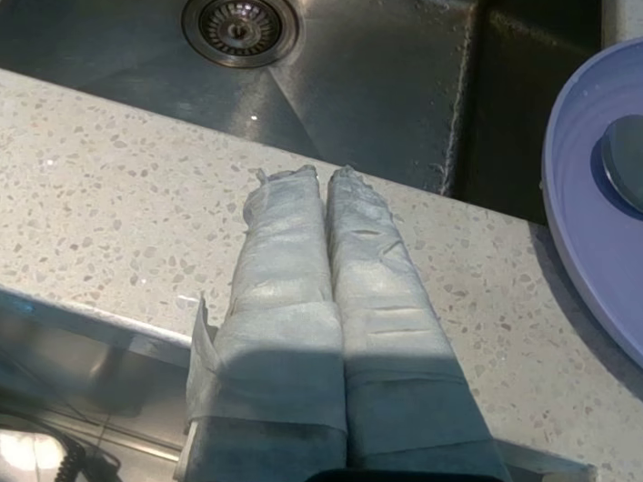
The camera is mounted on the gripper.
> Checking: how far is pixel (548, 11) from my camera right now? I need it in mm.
430 mm
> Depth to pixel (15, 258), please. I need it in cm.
21.1 cm
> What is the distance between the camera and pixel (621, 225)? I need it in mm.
265 mm
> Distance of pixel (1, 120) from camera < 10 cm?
no
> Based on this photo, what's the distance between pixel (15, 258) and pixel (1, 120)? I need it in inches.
2.5 in
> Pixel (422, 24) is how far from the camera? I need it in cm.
55.7 cm
